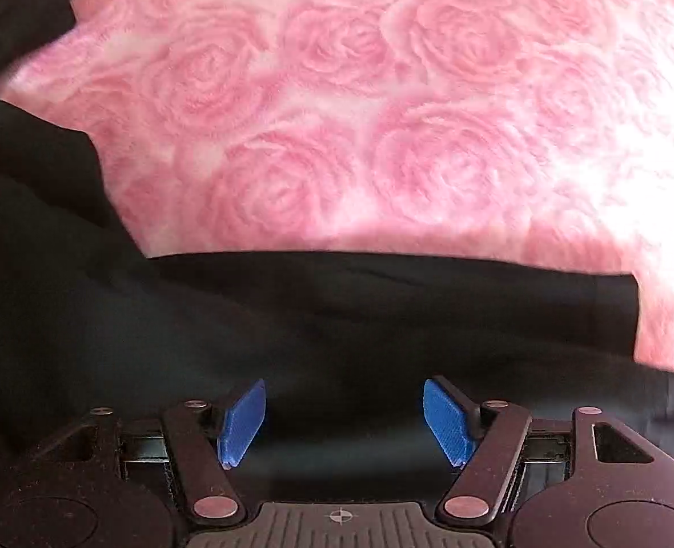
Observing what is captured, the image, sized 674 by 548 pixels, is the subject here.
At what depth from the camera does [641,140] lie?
0.993ft

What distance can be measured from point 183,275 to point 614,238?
302 millimetres

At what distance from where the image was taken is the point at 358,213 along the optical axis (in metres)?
0.263

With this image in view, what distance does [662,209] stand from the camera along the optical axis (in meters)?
0.288

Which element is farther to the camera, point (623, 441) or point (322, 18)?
point (322, 18)

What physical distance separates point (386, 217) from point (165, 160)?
14.9 centimetres

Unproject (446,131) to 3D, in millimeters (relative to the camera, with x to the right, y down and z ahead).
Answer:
(78, -101, 286)

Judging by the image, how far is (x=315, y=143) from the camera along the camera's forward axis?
27.4 cm

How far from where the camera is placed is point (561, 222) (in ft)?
0.902

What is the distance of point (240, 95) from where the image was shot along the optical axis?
28.0cm

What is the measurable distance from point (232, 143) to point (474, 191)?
0.163 meters

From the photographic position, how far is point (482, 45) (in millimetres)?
311

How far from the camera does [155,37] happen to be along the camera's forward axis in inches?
11.44

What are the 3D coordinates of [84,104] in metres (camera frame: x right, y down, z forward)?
(-0.191, -0.131, 0.270)

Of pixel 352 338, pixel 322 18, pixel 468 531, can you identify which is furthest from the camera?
pixel 322 18

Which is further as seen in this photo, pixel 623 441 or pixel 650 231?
pixel 650 231

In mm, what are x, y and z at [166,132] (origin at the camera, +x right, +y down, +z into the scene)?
(-116, -98, 269)

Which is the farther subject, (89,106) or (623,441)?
(89,106)

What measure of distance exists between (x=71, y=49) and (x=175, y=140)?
15.9 cm

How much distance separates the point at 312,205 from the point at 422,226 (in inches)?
2.73

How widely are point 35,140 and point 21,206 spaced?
0.055m

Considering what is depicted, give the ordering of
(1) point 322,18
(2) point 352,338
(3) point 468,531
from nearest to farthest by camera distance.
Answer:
1. (3) point 468,531
2. (2) point 352,338
3. (1) point 322,18

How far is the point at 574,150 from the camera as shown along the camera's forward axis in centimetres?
29.1
